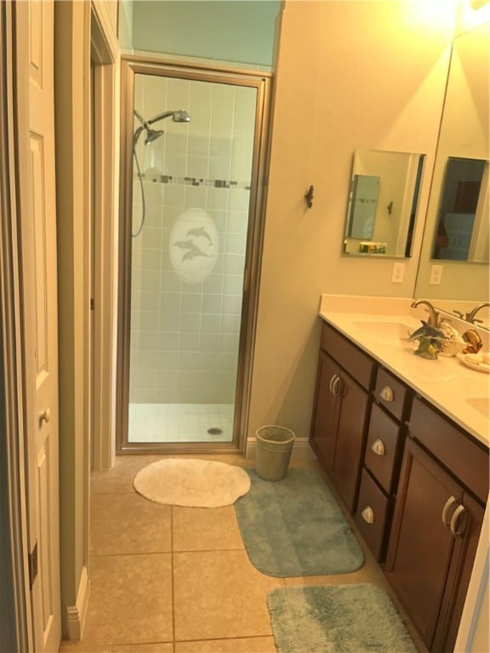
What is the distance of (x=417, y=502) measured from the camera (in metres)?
1.63

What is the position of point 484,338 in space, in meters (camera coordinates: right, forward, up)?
(1.06, 2.15, -0.05)

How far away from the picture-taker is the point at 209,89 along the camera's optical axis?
2713 mm

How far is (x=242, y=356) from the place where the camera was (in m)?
2.87

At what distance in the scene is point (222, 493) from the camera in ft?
8.11

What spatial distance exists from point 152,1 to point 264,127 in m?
1.21

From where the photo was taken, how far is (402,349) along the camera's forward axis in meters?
2.13

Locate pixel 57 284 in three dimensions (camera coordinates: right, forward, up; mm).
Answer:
(-503, 1296, 113)

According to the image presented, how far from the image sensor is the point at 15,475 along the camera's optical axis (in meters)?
0.70

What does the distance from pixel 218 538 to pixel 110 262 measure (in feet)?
4.53

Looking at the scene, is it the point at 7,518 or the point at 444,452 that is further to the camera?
the point at 444,452

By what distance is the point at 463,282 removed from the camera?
7.75ft

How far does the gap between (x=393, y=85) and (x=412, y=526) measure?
2103 mm

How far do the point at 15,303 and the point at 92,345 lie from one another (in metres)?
1.81

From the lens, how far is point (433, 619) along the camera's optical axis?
149 centimetres

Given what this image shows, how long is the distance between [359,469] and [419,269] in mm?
1217

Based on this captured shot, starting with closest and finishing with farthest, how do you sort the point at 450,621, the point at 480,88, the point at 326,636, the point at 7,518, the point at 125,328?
the point at 7,518 → the point at 450,621 → the point at 326,636 → the point at 480,88 → the point at 125,328

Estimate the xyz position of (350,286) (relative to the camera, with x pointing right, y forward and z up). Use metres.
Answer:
(0.59, 2.70, 0.22)

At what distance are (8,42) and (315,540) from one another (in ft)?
6.98

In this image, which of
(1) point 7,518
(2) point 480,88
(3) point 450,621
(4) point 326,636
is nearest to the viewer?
(1) point 7,518

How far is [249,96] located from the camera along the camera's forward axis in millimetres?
2623

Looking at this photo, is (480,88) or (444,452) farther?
(480,88)

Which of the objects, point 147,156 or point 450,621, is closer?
point 450,621
